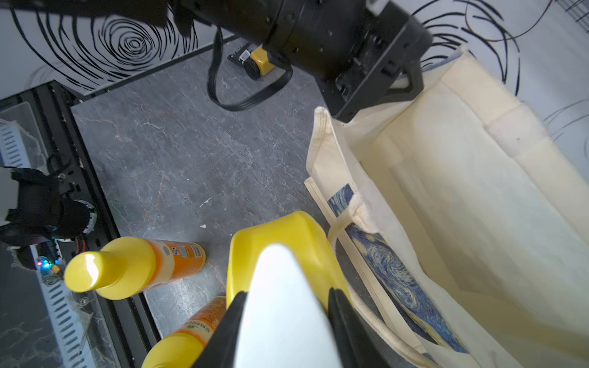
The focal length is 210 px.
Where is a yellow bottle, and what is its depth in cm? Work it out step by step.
Position in the image: (133, 263)
Edge pixels: (124, 237), (142, 290)
Apparent span = sqrt((142 - 124)^2 + (290 - 237)^2) = 56 px
Real span ≈ 5.2 cm
Distance = focal length * real span / apparent span = 210 * 5.2 / 56 = 19.5 cm
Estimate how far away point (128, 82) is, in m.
0.48
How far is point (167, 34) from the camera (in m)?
0.51
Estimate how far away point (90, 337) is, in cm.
33.7
